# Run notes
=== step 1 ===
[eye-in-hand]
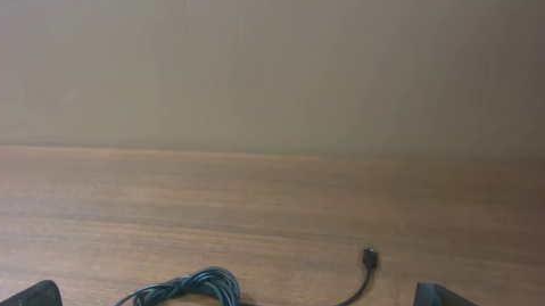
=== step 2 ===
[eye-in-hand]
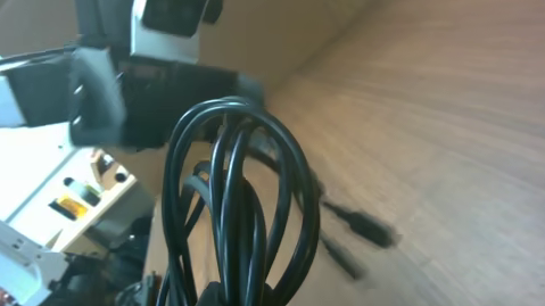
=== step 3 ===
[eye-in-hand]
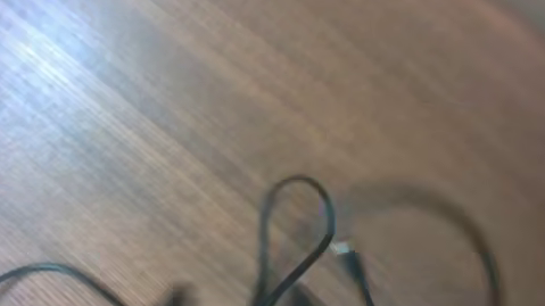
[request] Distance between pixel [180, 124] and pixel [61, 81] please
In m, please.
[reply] 0.082
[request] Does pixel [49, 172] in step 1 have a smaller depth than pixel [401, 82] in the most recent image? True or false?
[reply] false
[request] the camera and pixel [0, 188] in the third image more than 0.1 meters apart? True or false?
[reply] true
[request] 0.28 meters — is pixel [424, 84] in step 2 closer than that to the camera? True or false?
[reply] false
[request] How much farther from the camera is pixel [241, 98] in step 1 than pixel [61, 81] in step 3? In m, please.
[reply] 0.388
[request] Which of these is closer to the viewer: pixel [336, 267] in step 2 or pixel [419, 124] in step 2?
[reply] pixel [336, 267] in step 2
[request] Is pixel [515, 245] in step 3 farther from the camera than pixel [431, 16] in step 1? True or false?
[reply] false
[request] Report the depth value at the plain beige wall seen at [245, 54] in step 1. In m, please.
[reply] 0.586
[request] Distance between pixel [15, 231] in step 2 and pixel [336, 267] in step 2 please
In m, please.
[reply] 0.391
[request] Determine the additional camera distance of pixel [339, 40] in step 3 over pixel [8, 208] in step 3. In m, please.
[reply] 0.059
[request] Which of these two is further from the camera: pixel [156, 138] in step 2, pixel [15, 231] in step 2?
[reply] pixel [15, 231] in step 2
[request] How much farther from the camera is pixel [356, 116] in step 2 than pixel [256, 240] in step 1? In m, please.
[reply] 0.143
